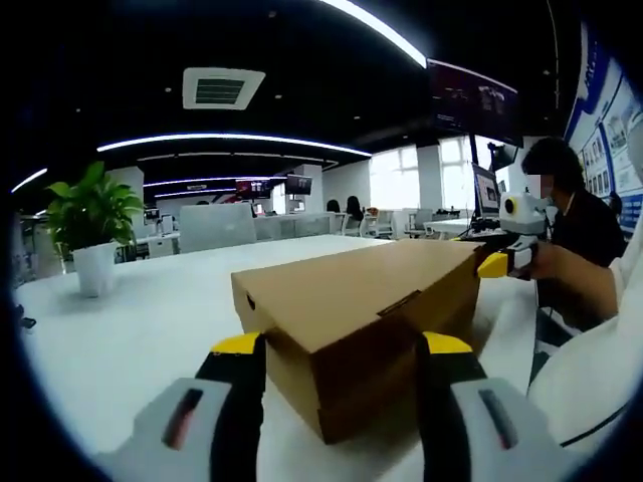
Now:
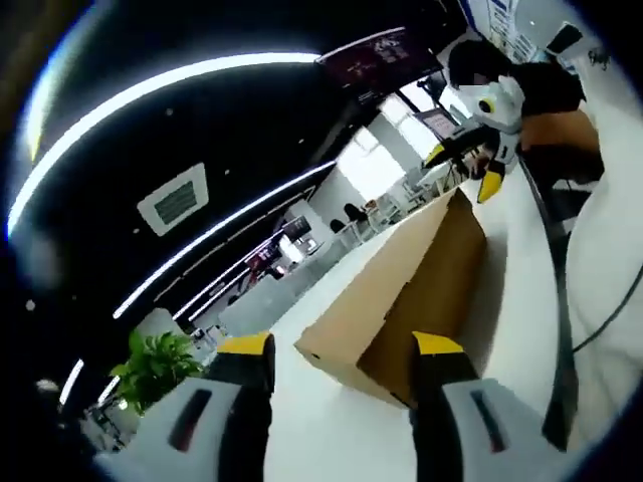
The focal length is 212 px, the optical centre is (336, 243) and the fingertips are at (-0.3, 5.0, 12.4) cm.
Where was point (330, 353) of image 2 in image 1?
[269, 308]
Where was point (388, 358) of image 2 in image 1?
[337, 368]
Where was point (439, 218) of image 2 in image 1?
[457, 261]
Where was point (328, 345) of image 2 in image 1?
[269, 299]
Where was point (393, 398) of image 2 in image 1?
[316, 417]
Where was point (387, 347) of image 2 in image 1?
[346, 353]
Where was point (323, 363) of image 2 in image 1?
[252, 314]
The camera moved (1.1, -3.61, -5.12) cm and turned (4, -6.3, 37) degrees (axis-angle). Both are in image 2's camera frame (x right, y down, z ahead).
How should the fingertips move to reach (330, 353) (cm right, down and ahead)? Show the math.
Same point in image 1: (269, 308)
Lens distortion: small
Without the rotation = (269, 308) rotated by (-4, 6.3, -37) degrees = (348, 343)
Parallax in x = 348 - 330 = 18 px
Pixels from centre = 348 - 336 = 12 px
Depth = (focal length * move right - pixels from centre * move ahead) / parallax = (212 * 1.1 - 12 * (-5.12)) / 18 = (233.2 - (-61.44)) / 18 = 294.64 / 18 = 16.4 cm
Right of the camera ~ -0.6 cm
Down from the camera ~ 9.5 cm
From the fingertips = (right, down, depth) - fingertips = (-0.6, 9.5, 16.4) - (-0.3, 5.0, 12.4) = (-0.3, 4.5, 4.0) cm
Between the fingers? no
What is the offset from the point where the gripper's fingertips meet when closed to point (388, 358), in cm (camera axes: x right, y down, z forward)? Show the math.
Same point in image 1: (337, 368)
Lens distortion: noticeable, but triangulation still works here
Without the rotation = (337, 368) rotated by (-4, 6.3, -37) degrees = (445, 356)
Parallax in x = 445 - 388 = 57 px
Pixels from centre = 445 - 336 = 109 px
Depth = (focal length * move right - pixels from centre * move ahead) / parallax = (212 * 1.1 - 109 * (-5.12)) / 57 = (233.2 - (-558.08)) / 57 = 791.28 / 57 = 13.9 cm
Right of the camera ~ 3.9 cm
Down from the camera ~ 8.7 cm
From the fingertips = (right, down, depth) - fingertips = (3.9, 8.7, 13.9) - (-0.3, 5.0, 12.4) = (4.2, 3.7, 1.5) cm
Between the fingers? no
